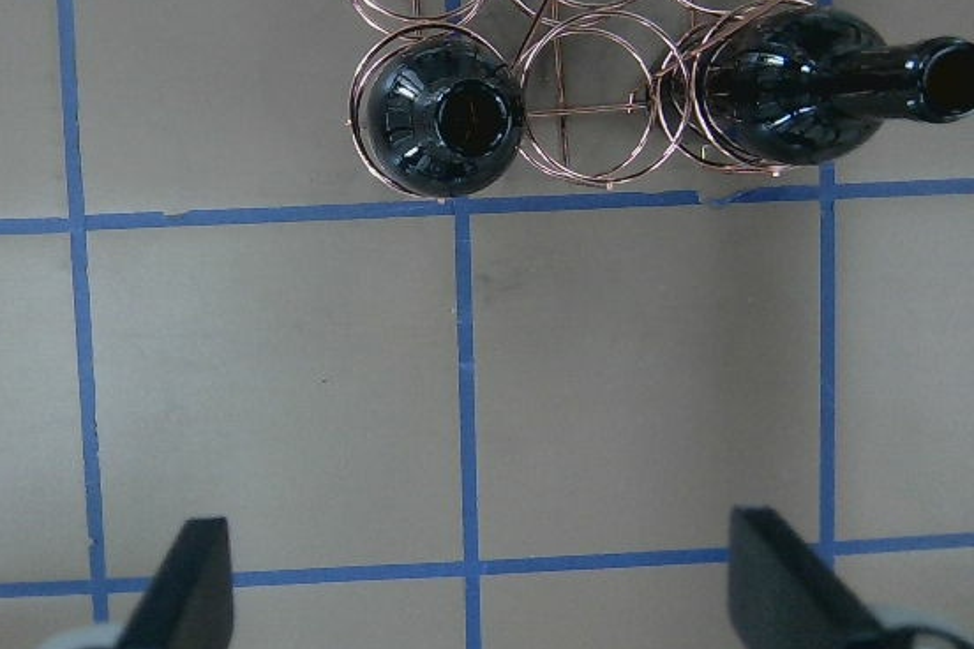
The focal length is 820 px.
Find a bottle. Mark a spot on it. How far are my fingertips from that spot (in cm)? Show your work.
Where the fingertips would meet: at (475, 530), depth ≈ 16.0 cm
Bottle: at (447, 101), depth ≈ 26.5 cm
Forward = object depth - fingertip depth = 26.5 - 16.0 = 10.5 cm
Right of the fingertips ≈ -0.2 cm
Down from the fingertips ≈ -10.0 cm
Straight-line distance = √(forward² + right² + down²) = √(10.5² + (-0.2)² + (-10.0)²) = 14.5 cm
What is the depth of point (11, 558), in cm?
53.1
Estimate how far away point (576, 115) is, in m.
0.52
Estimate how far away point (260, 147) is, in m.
0.52
